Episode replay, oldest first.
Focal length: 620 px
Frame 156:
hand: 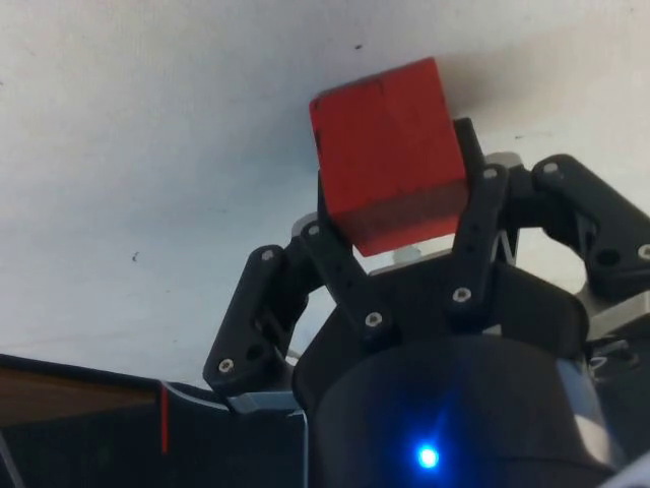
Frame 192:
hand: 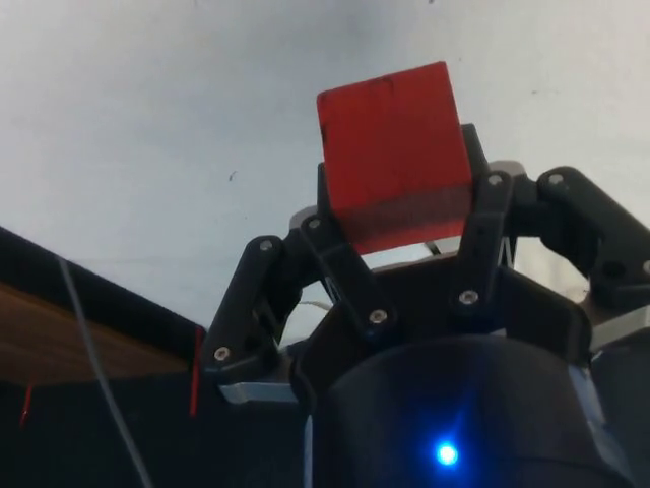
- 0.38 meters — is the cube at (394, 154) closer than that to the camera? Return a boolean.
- True
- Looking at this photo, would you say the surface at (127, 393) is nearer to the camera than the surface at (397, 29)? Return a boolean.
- False
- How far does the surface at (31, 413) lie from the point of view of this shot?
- 1.255 meters
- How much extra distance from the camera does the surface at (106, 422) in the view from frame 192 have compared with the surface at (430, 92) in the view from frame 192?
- 0.997 meters
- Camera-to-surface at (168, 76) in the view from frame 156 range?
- 0.220 meters
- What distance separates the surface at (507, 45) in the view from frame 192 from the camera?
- 0.354 meters
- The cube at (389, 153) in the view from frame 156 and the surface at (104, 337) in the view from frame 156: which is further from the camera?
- The surface at (104, 337) in the view from frame 156
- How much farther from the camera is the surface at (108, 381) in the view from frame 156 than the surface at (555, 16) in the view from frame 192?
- 0.602 meters
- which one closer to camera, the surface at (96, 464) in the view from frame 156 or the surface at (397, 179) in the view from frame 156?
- The surface at (397, 179) in the view from frame 156
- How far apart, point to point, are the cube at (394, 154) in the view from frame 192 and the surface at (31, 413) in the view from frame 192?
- 1.285 meters
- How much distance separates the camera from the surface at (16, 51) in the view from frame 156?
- 0.201 meters
